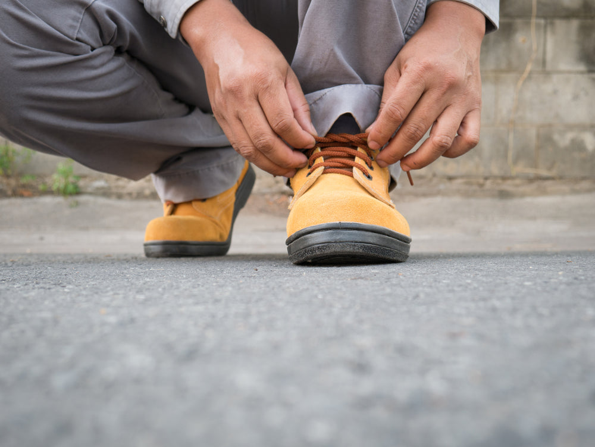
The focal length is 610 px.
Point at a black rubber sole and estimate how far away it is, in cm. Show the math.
Location: (347, 244)
Opposite edges: (286, 244), (410, 244)
Size in the image = 410 − 286 = 124 px
Actual size ≈ 10.8 cm
Depth = focal length × actual size / size in the image = 610 × 10.8 / 124 = 53.1 cm
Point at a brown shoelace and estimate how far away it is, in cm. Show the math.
Location: (343, 155)
Opposite edges: (306, 152), (410, 172)
Size in the image = √((410 − 306)² + (172 − 152)²) = 106 px
Actual size ≈ 10.2 cm
Depth = focal length × actual size / size in the image = 610 × 10.2 / 106 = 58.7 cm
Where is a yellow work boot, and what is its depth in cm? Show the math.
Location: (345, 207)
Opposite edges: (327, 134), (359, 262)
Size in the image = √((359 − 327)² + (262 − 134)²) = 132 px
Actual size ≈ 11.8 cm
Depth = focal length × actual size / size in the image = 610 × 11.8 / 132 = 54.5 cm
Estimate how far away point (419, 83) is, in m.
0.55
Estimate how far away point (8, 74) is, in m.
0.64
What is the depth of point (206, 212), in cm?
82.1
